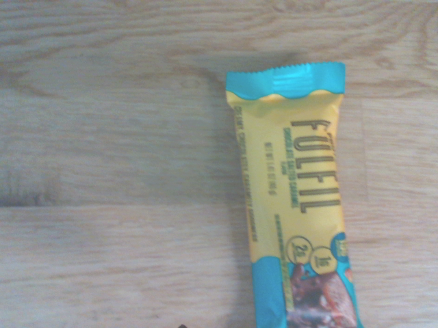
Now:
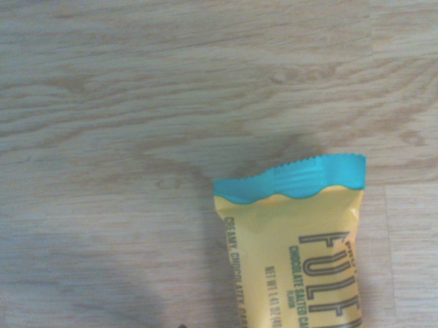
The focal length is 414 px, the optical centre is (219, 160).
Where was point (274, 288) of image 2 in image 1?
[271, 159]
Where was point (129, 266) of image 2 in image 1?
[157, 145]
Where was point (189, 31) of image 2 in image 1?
out of view
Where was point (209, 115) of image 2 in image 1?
[225, 32]
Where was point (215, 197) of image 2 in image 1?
[227, 92]
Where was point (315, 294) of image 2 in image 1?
[302, 164]
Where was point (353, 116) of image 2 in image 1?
[338, 42]
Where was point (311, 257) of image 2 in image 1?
[300, 137]
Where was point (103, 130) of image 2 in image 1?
[141, 38]
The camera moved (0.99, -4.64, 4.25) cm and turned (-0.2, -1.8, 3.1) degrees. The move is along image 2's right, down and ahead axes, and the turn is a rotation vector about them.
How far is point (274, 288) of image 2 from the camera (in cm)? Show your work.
Match in image 1: (271, 159)
Lens distortion: small
Without the rotation = (271, 159) rotated by (0.2, 1.8, -3.1) degrees = (284, 154)
Parallax in y = 154 - 288 = -134 px
Pixels from centre = 154 - 160 = -6 px
Depth = (focal length · move down - pixels from centre · move ahead) / parallax = (414 · (-4.64) - (-6) · 4.25) / (-134) = (-1920.96 - (-25.5)) / (-134) = -1895.46 / (-134) = 14.1 cm
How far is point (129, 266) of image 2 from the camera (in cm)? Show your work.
Match in image 1: (157, 145)
Lens distortion: small
Without the rotation = (157, 145) rotated by (0.2, 1.8, -3.1) degrees = (169, 147)
Parallax in y = 147 - 266 = -119 px
Pixels from centre = 147 - 160 = -13 px
Depth = (focal length · move down - pixels from centre · move ahead) / parallax = (414 · (-4.64) - (-13) · 4.25) / (-119) = (-1920.96 - (-55.25)) / (-119) = -1865.71 / (-119) = 15.7 cm
